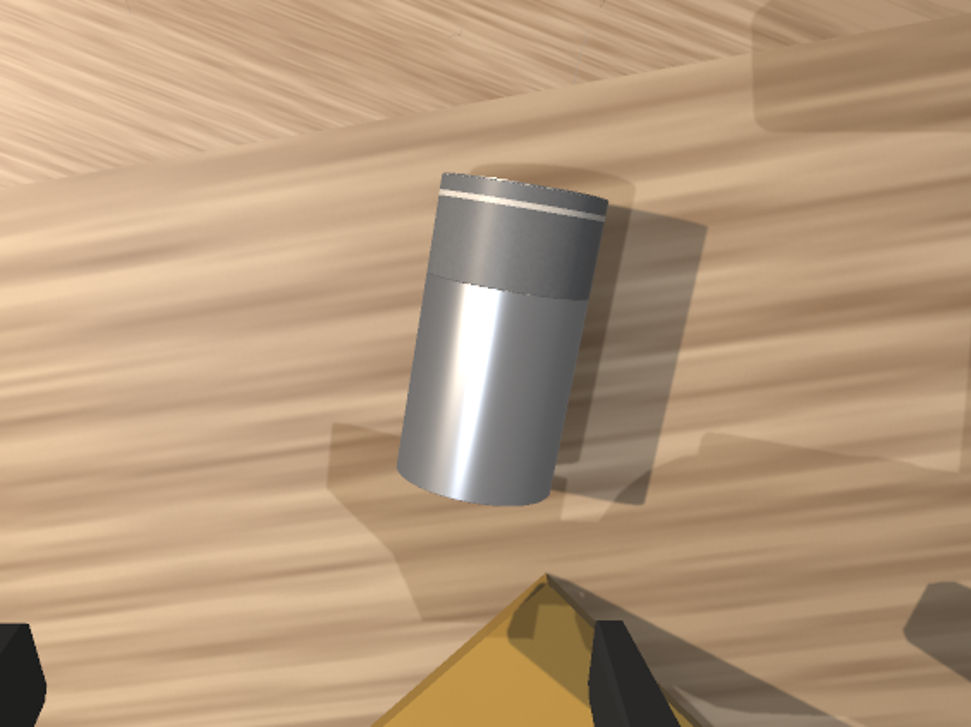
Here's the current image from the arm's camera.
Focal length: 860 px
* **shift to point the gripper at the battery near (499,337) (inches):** 1 to the right, 1 up
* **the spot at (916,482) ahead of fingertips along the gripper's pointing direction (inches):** 3
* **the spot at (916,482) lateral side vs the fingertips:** right
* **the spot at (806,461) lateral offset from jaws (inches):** 4 to the right
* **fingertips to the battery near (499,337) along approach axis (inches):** 2
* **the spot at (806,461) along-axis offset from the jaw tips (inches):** 3
